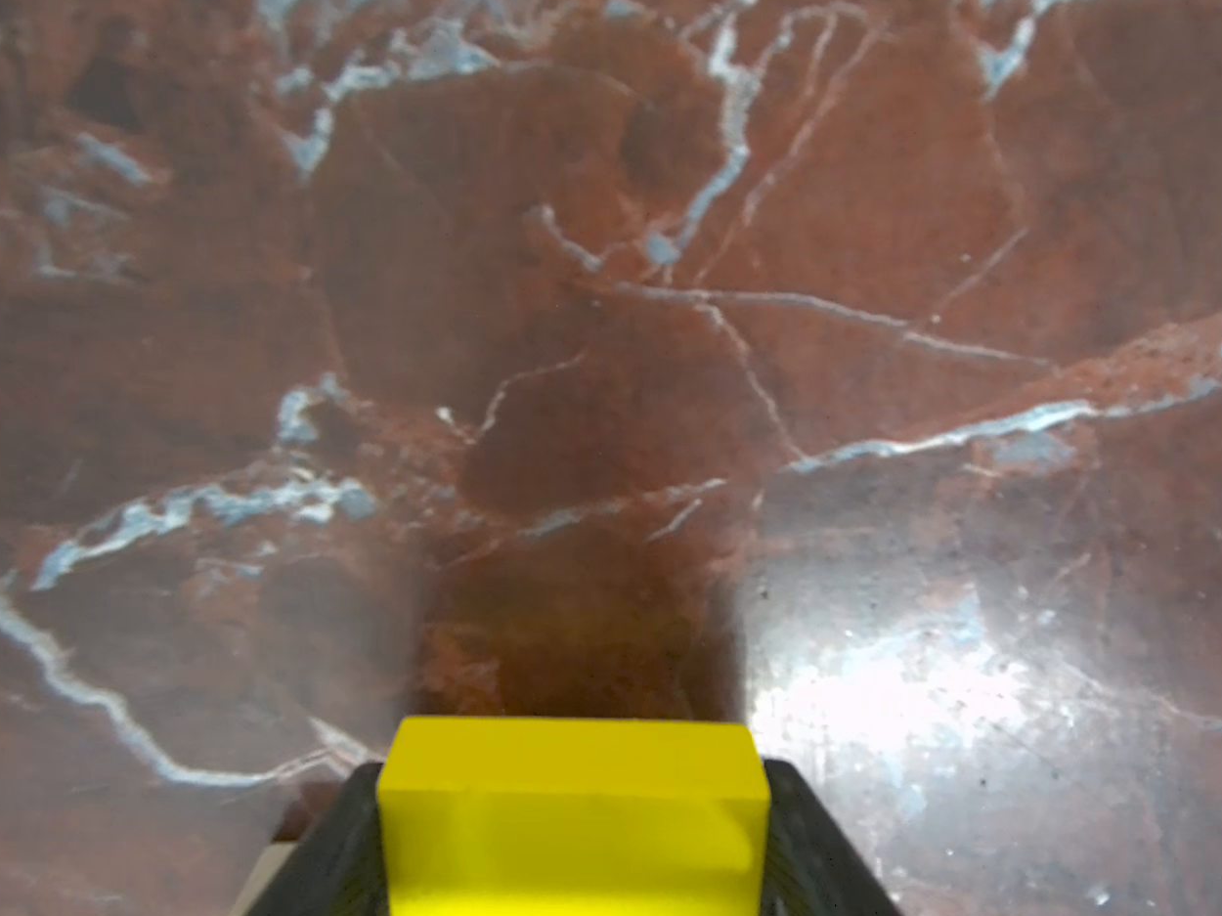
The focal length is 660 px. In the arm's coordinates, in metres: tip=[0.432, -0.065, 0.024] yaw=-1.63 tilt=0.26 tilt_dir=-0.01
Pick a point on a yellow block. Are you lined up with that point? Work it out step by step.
Yellow block: at (571, 846)
Where the gripper would land: (577, 797)
Gap right in the picture ≈ 0.000 m
Gap up in the picture ≈ 0.002 m
Picture right, in the arm's axes = (cos(yaw), sin(yaw)) = (cos(-1.63), sin(-1.63)) = (-0.059, -0.998)
Picture up, in the arm's axes = (-sin(yaw), cos(yaw)) = (0.998, -0.059)
Move = gap right × picture right + gap up × picture up = 0.000 × (-0.059, -0.998) + 0.002 × (0.998, -0.059) = (0.002, 0.000) m
Goal = tip + move = (0.432, -0.065) + (0.002, 0.000) = (0.434, -0.065) m
Distance to move = √(0.002² + 0.000²) = 0.002 m
Lined up (within 0.02 m)? 0.002 < 0.02, so yes
